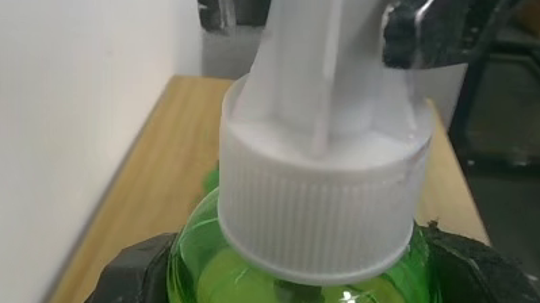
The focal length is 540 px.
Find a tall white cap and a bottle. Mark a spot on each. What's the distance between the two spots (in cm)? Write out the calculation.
Tall white cap: pixel (328, 129), depth ≈ 5.8 cm
Bottle: pixel (303, 296), depth ≈ 6.8 cm
Difference across the image ≈ 2.0 cm
Depth difference = 6.8 - 5.8 = 1.0 cm
Straight-line distance = √(difference across the image² + depth difference²) = √(2.0² + 1.0²) = 2.2 cm
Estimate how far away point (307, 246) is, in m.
0.063
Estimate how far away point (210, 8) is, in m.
0.070
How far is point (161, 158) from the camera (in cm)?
46.5
